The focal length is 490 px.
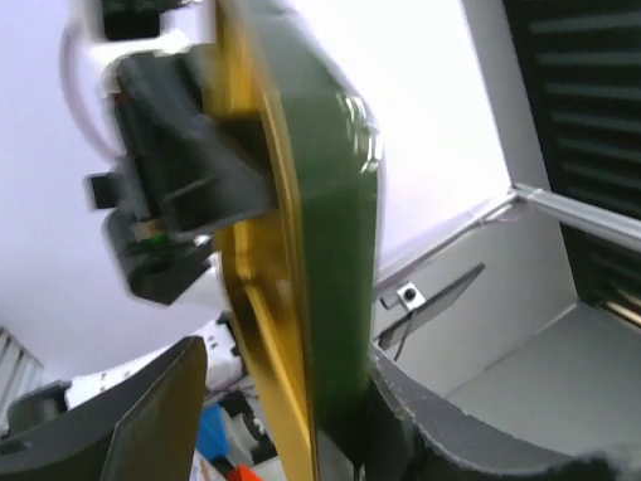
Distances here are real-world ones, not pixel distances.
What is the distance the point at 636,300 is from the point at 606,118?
1566 millimetres

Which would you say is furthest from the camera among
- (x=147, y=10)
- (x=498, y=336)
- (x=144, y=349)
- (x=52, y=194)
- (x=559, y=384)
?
(x=498, y=336)

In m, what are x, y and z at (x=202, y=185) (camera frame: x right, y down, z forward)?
(-0.059, -0.027, 0.245)

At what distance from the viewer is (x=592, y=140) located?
2.39 meters

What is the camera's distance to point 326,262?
0.295ft

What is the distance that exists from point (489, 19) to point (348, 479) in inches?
98.88

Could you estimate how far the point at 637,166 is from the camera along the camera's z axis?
226.5cm

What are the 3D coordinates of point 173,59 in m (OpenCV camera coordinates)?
(-0.081, -0.099, 0.270)

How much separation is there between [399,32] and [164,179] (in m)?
0.64

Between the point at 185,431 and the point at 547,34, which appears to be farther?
the point at 547,34

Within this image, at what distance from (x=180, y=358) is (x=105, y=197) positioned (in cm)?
28.4

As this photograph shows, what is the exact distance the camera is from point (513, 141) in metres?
2.57

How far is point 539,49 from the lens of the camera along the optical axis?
2.29 m

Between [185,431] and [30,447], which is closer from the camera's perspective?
[30,447]

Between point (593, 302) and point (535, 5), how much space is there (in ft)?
7.05

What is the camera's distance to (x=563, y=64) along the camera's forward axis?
7.317 feet

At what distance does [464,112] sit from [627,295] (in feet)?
9.91

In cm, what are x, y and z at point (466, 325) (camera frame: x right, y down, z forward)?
(88.6, 51.8, 299.0)

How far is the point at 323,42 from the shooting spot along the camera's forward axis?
0.76 metres

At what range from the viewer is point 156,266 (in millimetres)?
379

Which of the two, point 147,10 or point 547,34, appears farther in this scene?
point 547,34

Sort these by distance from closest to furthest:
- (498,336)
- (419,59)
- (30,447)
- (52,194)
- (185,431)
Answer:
(30,447) → (185,431) → (52,194) → (419,59) → (498,336)

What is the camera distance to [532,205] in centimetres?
93.7
